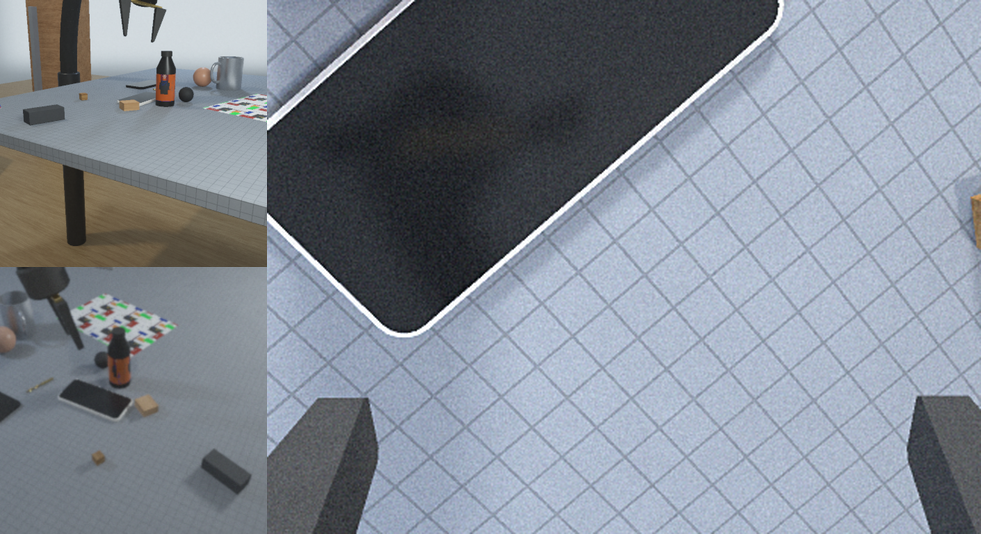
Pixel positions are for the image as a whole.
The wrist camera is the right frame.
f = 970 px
Query: The spot at pixel (x=861, y=226) and the phone seen at (x=504, y=95): which is further from the camera?
Result: spot at pixel (x=861, y=226)
Query: In the actual world, the spot at pixel (x=657, y=477) is how far from the phone seen at (x=504, y=95)? [cm] Leave out the unit.
Result: 14.4
Query: The spot at pixel (x=331, y=43) — depth? [cm] Leave out the unit.
Result: 27.7
Query: Order the spot at pixel (x=543, y=144) and the spot at pixel (x=657, y=477) by distance to the camera: which is closest?
Result: spot at pixel (x=543, y=144)
Query: What's the depth to the spot at pixel (x=813, y=528)? [cm] Leave out the unit.
Result: 35.7
Query: What depth does the camera see the spot at pixel (x=287, y=295) at? [cm] Leave out the unit.
Result: 29.5
Query: Say whether the spot at pixel (x=709, y=202) is located less than 40 centimeters from the camera that shot this. (yes/no)
Result: yes
